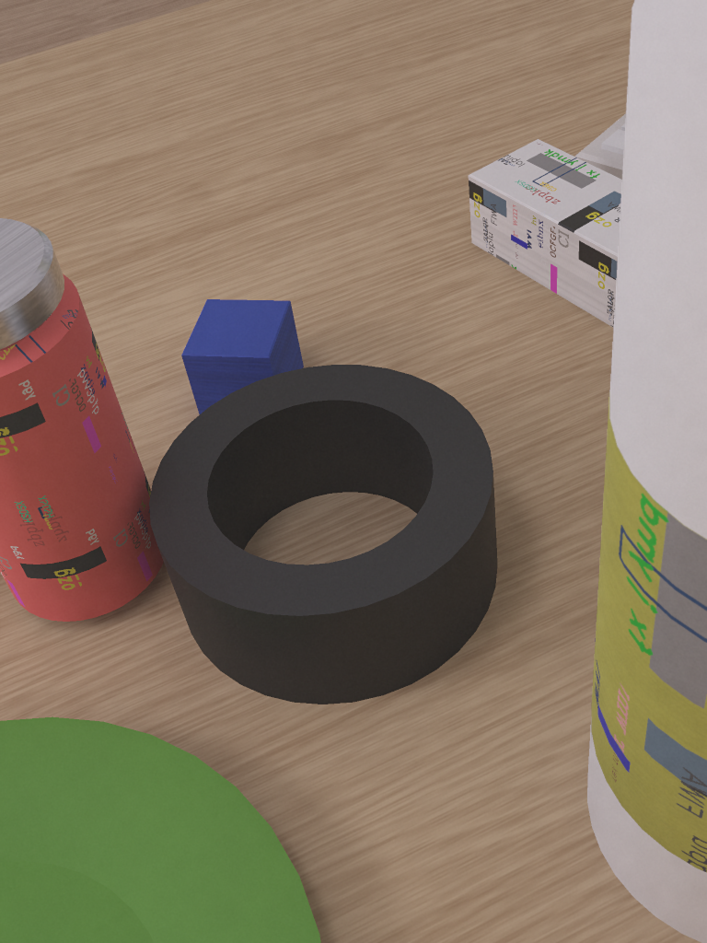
Depth to the block at column 239, row 346, please. 43.8 cm
Along the optical axis, what's the offset from pixel column 629, row 942 to pixel column 595, row 471? 12.2 cm
Can you tell me which is farther away, pixel column 213, row 747 or pixel column 629, row 673? Pixel column 213, row 747
checking depth order, pixel column 690, row 635 or pixel column 223, row 374 nearer the camera? Pixel column 690, row 635
what depth is pixel column 329, row 497 at 42.4 cm
Determine the distance from the block at column 239, row 346 to pixel column 223, row 374. 1.4 cm
Distance, pixel column 629, row 942 to pixel column 329, row 497? 19.3 cm
